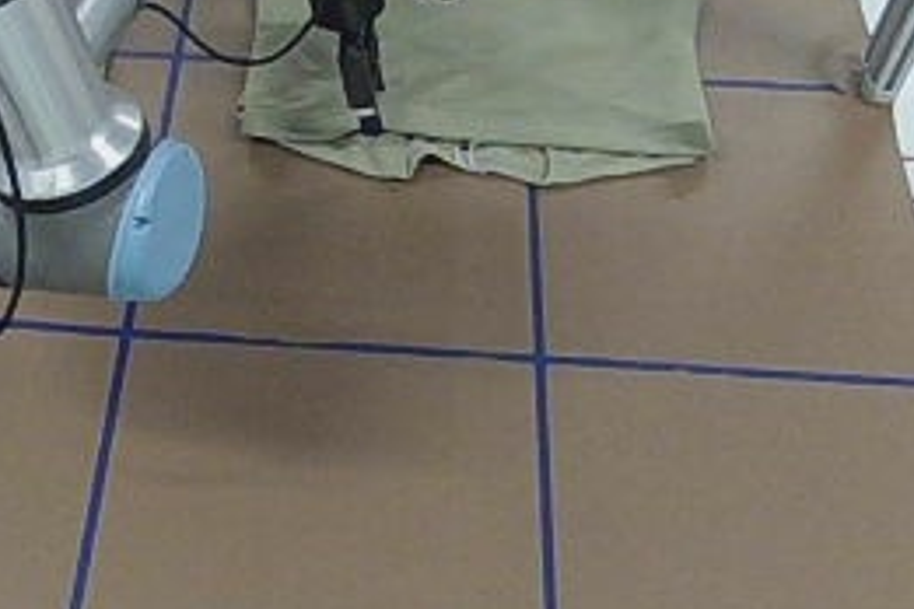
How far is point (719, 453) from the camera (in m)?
1.18
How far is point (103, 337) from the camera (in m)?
1.25
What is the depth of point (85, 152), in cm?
85.3
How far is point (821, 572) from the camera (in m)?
1.11
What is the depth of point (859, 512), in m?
1.15
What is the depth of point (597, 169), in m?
1.38
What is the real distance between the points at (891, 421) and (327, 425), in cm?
52.1
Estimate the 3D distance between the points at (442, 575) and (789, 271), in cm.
50.4
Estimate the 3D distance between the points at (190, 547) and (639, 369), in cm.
46.0
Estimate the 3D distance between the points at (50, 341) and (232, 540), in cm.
28.2
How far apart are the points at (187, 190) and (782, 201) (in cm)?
73.5
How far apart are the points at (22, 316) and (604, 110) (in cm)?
67.3
